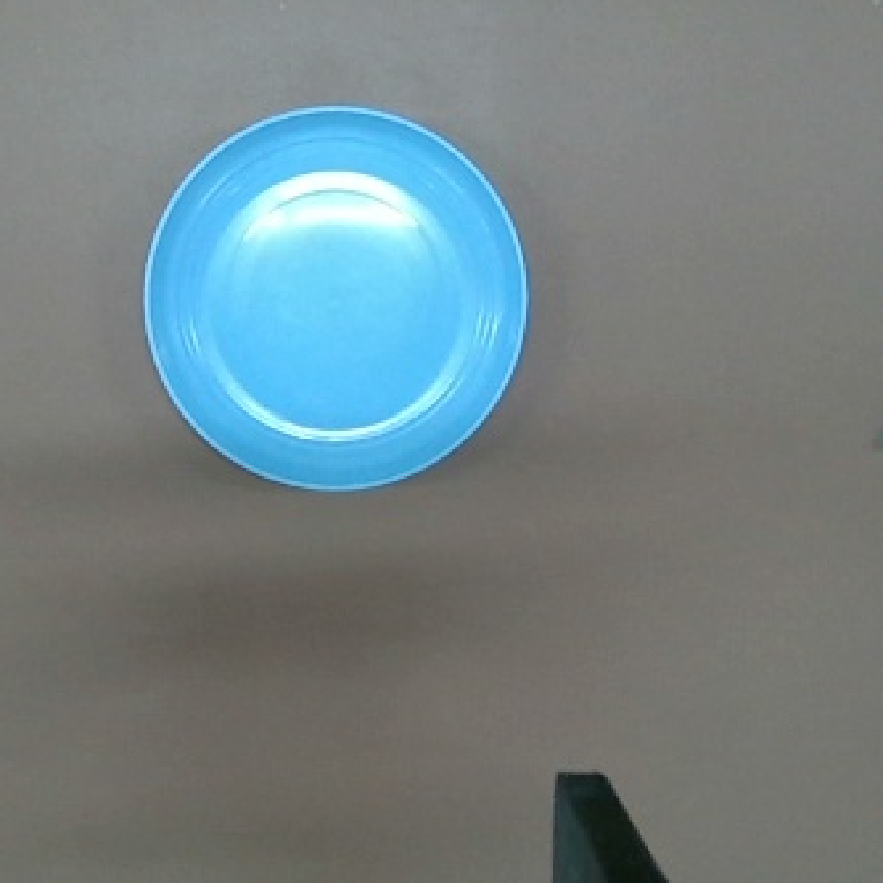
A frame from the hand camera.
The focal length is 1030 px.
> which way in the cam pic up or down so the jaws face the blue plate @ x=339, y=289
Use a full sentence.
From the wrist cam's viewpoint, getting the tool on the blue plate means going up.
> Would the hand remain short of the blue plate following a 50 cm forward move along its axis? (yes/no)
no
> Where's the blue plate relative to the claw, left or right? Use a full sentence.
To line up with the blue plate, the gripper must shift right.
